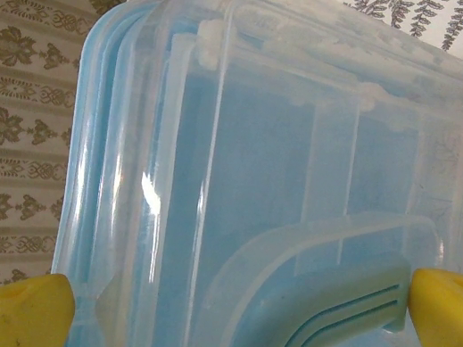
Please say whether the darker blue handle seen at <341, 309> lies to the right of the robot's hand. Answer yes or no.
yes
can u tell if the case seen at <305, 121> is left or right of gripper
right
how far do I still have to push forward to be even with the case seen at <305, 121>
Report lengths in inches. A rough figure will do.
1in
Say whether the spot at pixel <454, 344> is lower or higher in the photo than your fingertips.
lower
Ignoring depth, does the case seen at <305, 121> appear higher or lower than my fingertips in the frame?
higher
